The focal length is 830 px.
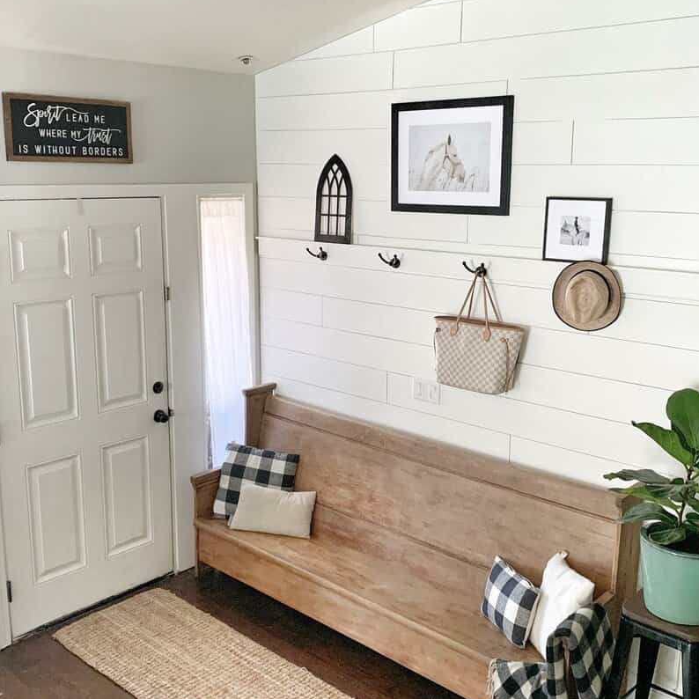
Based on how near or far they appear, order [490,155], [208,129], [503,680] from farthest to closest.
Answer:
[208,129]
[490,155]
[503,680]

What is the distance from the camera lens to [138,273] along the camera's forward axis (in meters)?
3.70

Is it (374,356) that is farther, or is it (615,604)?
(374,356)

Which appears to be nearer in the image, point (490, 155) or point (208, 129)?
point (490, 155)

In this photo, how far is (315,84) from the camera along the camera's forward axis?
375 cm

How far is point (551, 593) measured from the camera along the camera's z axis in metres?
2.82

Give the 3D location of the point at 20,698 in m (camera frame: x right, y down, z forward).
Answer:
(-1.24, 1.31, 3.11)

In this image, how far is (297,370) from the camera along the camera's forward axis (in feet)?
13.3

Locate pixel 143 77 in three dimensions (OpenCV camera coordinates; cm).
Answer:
(-89, -117, 358)

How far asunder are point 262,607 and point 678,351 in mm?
2123

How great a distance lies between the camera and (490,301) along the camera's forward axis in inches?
127

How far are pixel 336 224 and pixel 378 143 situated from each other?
42 cm

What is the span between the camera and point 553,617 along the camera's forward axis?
277cm

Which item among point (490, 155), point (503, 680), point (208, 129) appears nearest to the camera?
point (503, 680)

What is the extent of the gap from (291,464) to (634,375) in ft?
5.53

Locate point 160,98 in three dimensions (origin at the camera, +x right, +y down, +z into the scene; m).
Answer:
(-0.83, -1.10, 3.66)

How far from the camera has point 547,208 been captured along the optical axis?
9.88 ft

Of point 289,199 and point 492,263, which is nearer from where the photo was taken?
point 492,263

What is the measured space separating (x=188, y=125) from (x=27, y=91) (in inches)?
29.9

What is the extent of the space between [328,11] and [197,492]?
2.17 metres

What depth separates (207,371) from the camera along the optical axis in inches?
160

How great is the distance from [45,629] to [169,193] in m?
1.98

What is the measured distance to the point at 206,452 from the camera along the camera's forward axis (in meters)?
4.10
